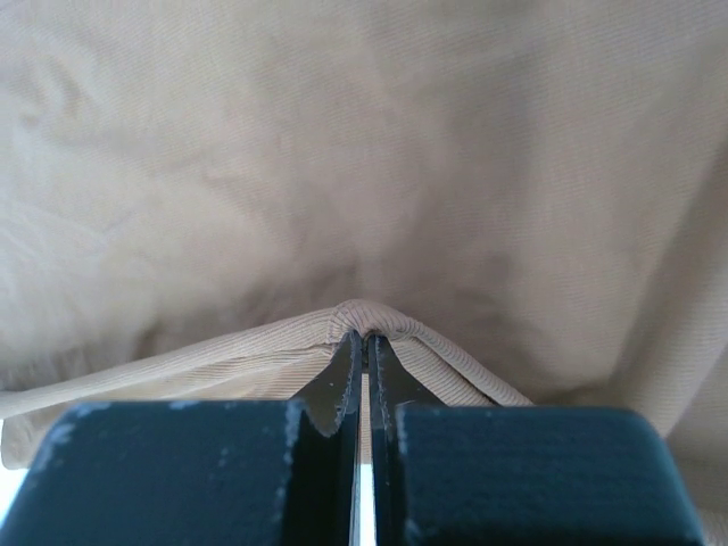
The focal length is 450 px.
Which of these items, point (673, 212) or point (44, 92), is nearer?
point (673, 212)

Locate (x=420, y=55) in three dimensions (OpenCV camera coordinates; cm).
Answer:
(1.8, -7.3, 14.5)

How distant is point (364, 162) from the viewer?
16.5cm

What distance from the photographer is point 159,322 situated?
0.766 feet

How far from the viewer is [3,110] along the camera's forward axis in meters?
0.210

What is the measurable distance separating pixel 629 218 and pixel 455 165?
6.0cm

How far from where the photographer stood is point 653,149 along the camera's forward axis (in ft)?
0.439

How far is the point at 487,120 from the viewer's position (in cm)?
14.6

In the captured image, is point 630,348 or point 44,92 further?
point 44,92

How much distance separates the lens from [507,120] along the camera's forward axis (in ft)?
0.471

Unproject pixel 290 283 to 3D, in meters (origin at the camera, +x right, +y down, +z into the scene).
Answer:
(-0.034, 0.004, 0.198)

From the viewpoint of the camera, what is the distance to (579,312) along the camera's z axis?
0.512 feet

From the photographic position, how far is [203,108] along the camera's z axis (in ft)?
0.589

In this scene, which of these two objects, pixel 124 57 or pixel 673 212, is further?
pixel 124 57

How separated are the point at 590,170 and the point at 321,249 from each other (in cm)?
10.5

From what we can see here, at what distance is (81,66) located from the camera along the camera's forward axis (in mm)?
190

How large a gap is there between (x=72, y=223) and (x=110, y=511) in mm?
239

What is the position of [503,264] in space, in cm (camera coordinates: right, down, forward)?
(5.0, -0.4, 16.1)

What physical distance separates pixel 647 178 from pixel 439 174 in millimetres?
66

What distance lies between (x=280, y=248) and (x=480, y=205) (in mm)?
87

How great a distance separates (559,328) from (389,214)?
2.99 inches
